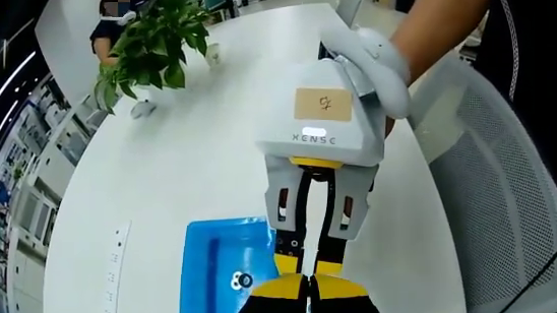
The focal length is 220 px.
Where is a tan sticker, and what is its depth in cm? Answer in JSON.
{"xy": [328, 105], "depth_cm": 9.2}
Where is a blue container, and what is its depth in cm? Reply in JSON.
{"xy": [227, 252], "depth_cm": 27.7}
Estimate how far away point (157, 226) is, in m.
0.313
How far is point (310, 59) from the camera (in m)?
0.575
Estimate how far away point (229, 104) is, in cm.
48.6
